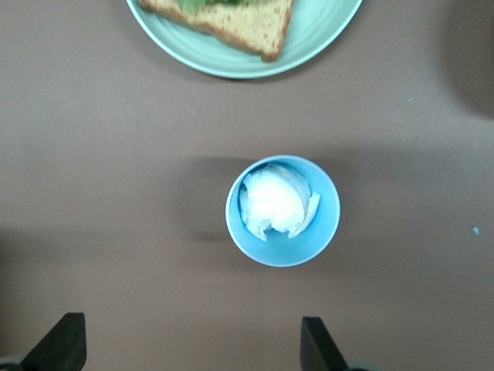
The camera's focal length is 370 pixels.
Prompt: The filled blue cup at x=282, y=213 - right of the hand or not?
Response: Yes

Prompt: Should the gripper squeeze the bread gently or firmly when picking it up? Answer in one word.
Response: Gently

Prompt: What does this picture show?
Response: A robot gripper is above a brownish-grey surface holding a small blue cup with something white and crumpled inside, and a pale green plate with bread and some greens on it.

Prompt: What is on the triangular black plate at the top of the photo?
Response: The plate at the top is round and pale green, not triangular and black, and it has bread with some greens on it.

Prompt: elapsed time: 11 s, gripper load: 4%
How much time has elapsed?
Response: The elapsed time is 11 seconds.

